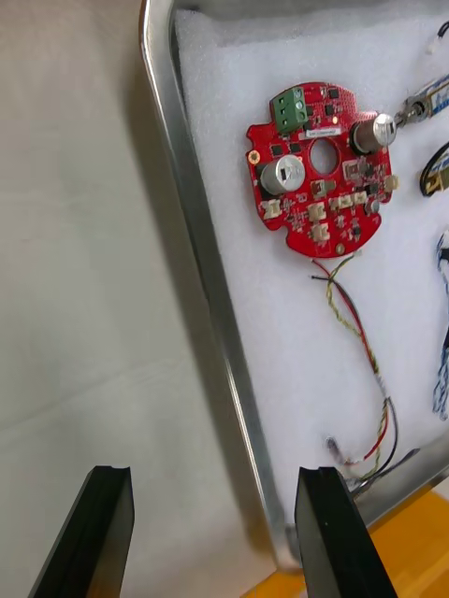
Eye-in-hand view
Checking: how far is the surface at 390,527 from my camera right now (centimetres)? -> It's roughly 27.6 cm from the lens.
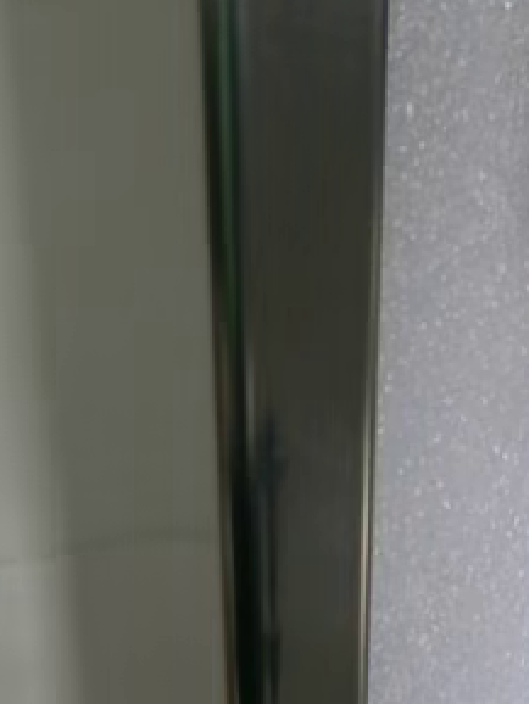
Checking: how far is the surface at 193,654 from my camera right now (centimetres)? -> It's roughly 14.0 cm from the lens.
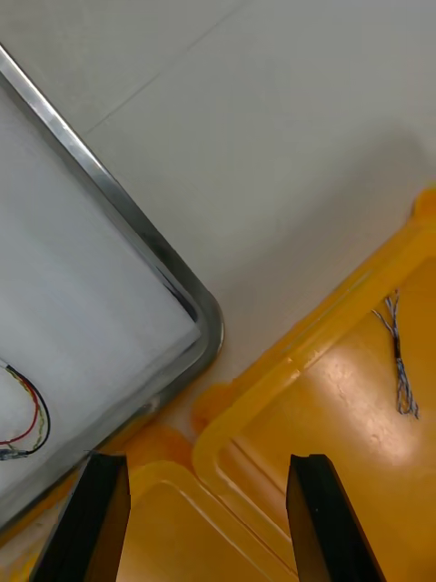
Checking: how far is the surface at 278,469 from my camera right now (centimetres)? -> It's roughly 29.9 cm from the lens.
